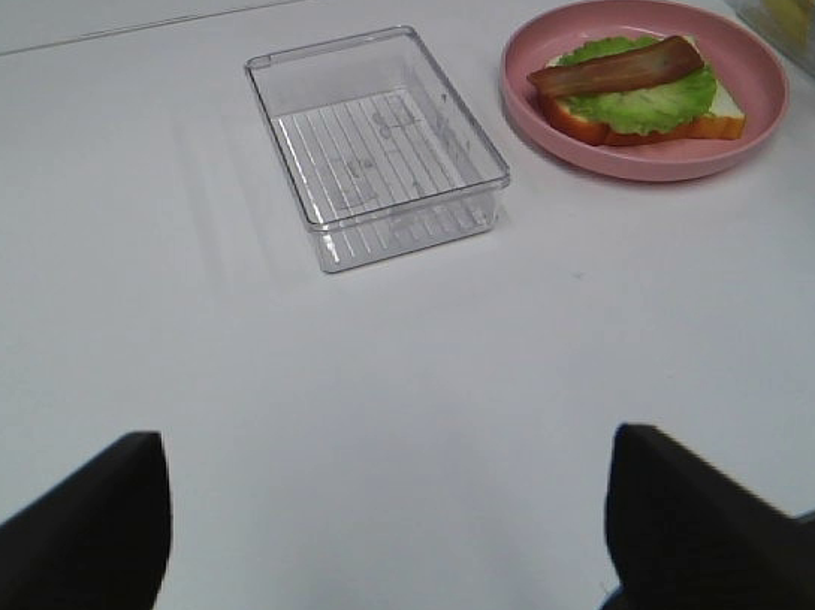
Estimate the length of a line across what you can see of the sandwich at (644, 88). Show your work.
Actual span ≈ 13.0 cm
Edge pixels: (538, 96), (720, 84)
Apparent span = √((720 − 538)² + (96 − 84)²) = 182 px
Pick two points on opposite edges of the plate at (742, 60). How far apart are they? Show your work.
Actual span ≈ 20.5 cm
Edge pixels: (501, 88), (787, 88)
Apparent span = 787 − 501 = 286 px
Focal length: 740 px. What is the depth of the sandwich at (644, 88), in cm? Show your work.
Distance = focal length × actual span ÷ apparent span = 740 × 13.0 ÷ 182 = 52.9 cm
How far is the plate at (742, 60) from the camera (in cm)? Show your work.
Distance = focal length × actual span ÷ apparent span = 740 × 20.5 ÷ 286 = 53.0 cm
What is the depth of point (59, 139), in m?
0.565
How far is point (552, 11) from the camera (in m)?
0.613
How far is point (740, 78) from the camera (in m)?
0.576
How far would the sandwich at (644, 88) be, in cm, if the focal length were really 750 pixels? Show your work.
Distance = focal length × actual span ÷ apparent span = 750 × 13.0 ÷ 182 = 53.6 cm
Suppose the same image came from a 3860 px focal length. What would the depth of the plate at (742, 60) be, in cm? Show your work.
Distance = focal length × actual span ÷ apparent span = 3860 × 20.5 ÷ 286 = 276.7 cm
